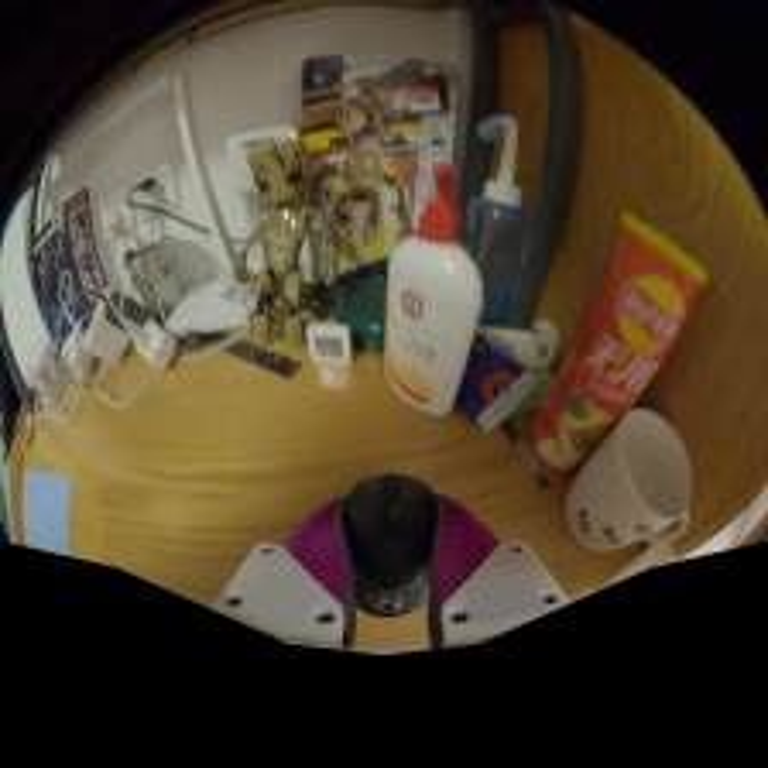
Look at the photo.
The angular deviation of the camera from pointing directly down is 42°.
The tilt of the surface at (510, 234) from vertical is 6°.
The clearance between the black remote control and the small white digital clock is 13 millimeters.
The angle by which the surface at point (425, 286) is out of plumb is 6°.
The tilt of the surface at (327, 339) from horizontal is 84°.
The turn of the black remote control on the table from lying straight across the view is 25°.
